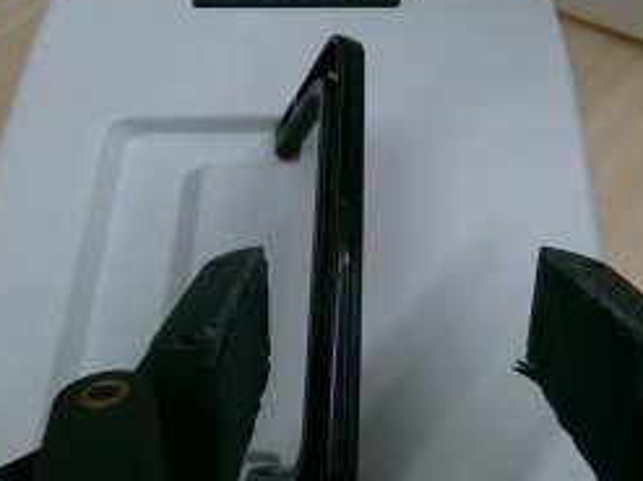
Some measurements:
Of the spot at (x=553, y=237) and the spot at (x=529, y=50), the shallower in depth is the spot at (x=553, y=237).
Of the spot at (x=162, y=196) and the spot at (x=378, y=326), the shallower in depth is the spot at (x=378, y=326).
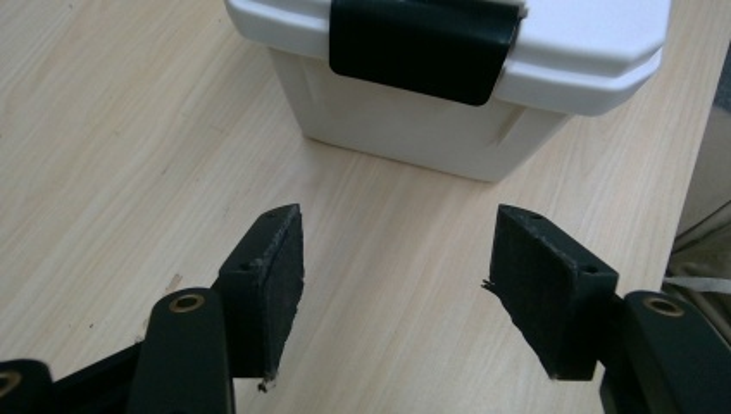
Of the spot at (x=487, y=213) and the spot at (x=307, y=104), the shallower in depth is the spot at (x=307, y=104).
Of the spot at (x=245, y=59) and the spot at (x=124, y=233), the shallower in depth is the spot at (x=124, y=233).
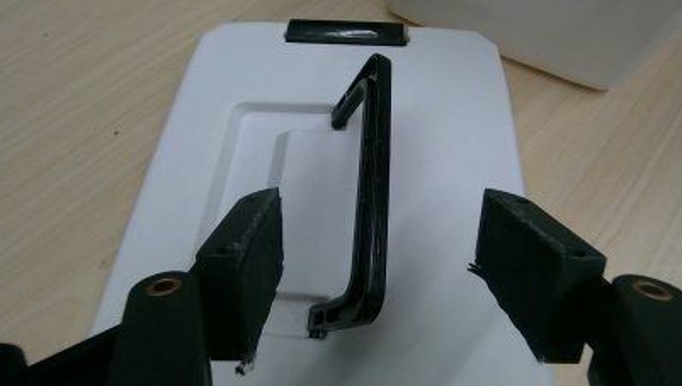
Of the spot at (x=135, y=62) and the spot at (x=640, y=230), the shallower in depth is the spot at (x=640, y=230).
